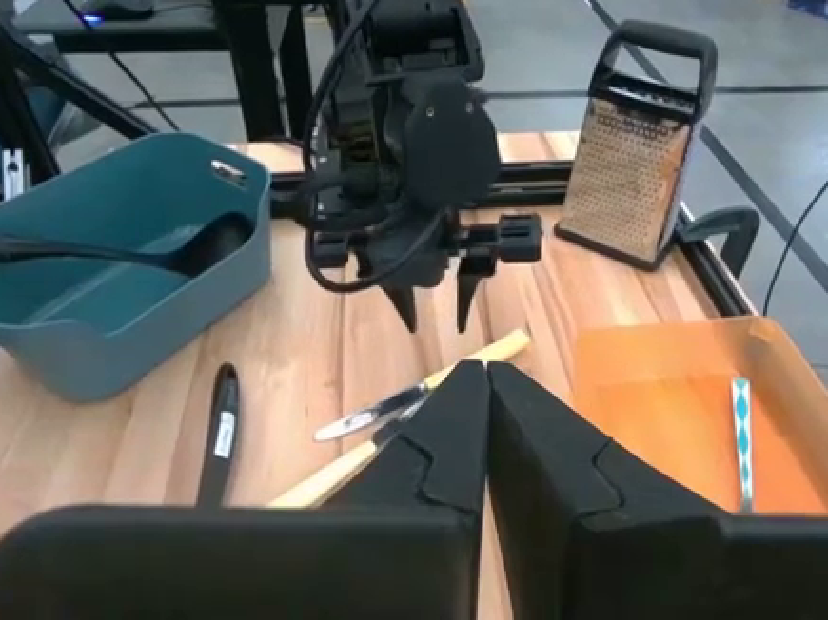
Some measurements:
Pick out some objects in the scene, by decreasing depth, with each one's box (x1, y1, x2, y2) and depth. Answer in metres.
metal box grater: [556, 21, 718, 270]; 0.674 m
knife with yellow handle: [314, 329, 531, 441]; 0.590 m
teal patterned knife: [731, 377, 754, 513]; 0.553 m

